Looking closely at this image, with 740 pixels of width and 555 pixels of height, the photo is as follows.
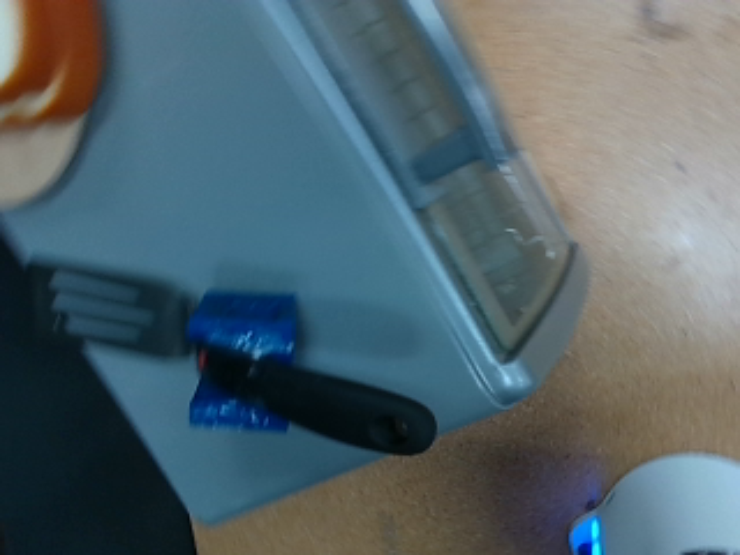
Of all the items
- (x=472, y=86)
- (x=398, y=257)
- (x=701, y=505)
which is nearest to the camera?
(x=472, y=86)

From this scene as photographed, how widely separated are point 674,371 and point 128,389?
1.267ft

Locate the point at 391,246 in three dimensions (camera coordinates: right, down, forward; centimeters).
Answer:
(0.4, -1.3, 30.1)

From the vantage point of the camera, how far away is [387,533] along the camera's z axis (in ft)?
2.084

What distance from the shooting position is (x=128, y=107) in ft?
1.019

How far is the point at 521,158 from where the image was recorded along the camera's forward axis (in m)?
0.444

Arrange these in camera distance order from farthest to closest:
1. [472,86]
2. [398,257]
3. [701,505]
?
1. [701,505]
2. [398,257]
3. [472,86]

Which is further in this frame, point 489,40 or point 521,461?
point 521,461

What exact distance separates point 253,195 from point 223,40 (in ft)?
0.212

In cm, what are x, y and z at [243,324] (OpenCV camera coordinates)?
(-5.5, 1.9, 28.1)

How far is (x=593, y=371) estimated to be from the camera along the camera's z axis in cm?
54.7

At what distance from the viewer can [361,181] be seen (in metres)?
0.296

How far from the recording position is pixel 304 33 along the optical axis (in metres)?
0.288

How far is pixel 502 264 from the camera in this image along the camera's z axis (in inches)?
16.14

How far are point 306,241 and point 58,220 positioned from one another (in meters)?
0.124

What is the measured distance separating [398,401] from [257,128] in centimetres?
13.1

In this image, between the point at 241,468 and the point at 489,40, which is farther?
the point at 489,40

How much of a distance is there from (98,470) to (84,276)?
0.967 feet

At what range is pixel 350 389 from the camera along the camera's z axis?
26.1 cm

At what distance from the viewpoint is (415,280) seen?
30.3cm

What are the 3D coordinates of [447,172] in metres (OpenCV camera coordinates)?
(0.027, -0.043, 0.292)

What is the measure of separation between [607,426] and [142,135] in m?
0.411

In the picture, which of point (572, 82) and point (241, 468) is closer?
point (241, 468)
